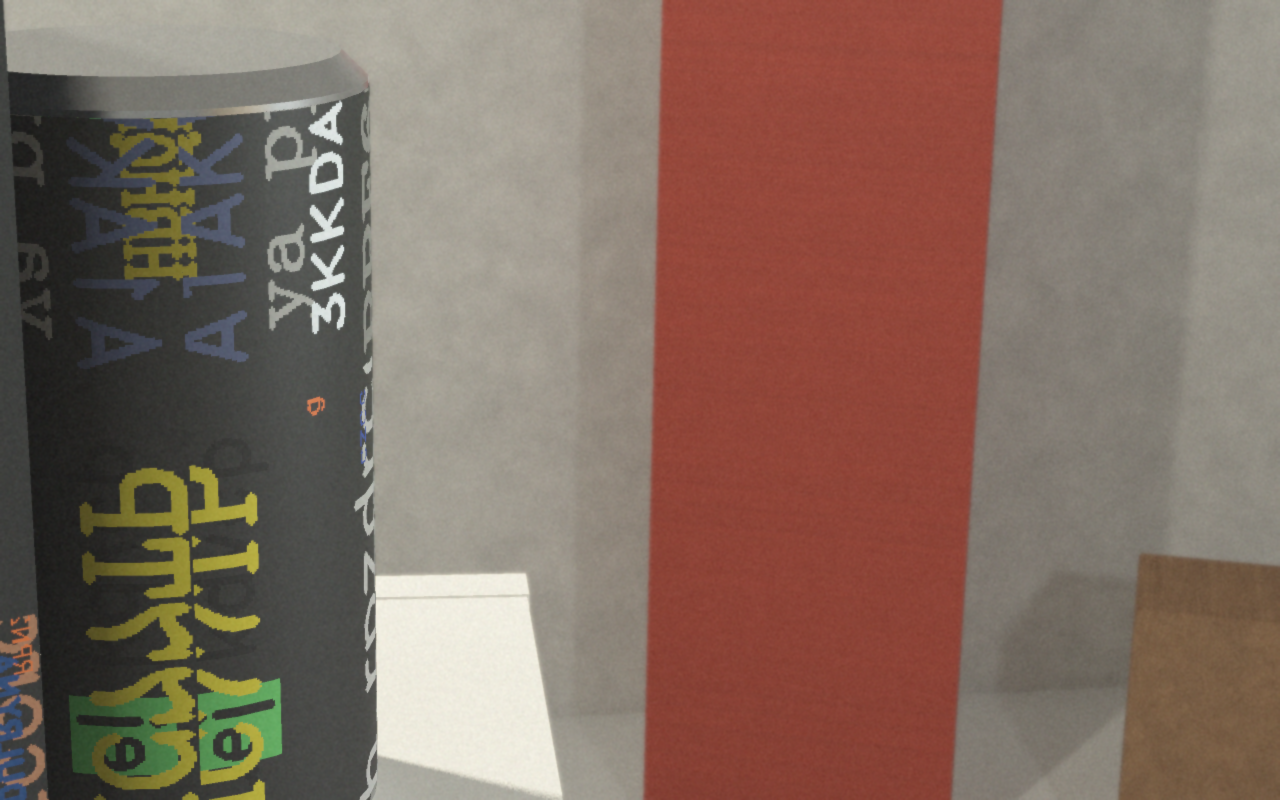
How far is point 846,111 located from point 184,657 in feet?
8.592

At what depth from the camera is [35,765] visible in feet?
0.947

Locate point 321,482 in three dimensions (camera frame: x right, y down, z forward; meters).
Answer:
(-0.046, 0.012, 0.332)

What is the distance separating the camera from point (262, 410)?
321 mm

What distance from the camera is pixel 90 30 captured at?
0.351m

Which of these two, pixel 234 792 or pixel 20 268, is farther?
pixel 234 792

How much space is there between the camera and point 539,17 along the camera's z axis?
325.6cm

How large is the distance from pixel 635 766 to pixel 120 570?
312.6 cm

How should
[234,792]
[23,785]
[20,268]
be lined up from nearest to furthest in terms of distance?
[23,785] → [20,268] → [234,792]

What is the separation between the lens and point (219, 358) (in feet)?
1.034

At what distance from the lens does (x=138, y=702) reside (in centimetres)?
32.5

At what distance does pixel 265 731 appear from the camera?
0.334 meters

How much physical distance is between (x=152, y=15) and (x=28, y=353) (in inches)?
116.35

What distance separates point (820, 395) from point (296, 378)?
2691 millimetres

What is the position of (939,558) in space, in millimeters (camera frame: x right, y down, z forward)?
(398, 211, 3023)

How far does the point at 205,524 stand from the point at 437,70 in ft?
9.776

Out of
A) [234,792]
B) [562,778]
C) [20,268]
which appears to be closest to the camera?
[20,268]

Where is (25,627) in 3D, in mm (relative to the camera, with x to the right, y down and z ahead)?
(-77, 28, 283)

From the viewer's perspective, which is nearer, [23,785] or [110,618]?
[23,785]

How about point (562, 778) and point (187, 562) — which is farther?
point (562, 778)

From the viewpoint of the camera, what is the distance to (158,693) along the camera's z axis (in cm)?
32.5

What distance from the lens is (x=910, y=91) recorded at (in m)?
2.867

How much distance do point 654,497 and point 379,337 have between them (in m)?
0.526
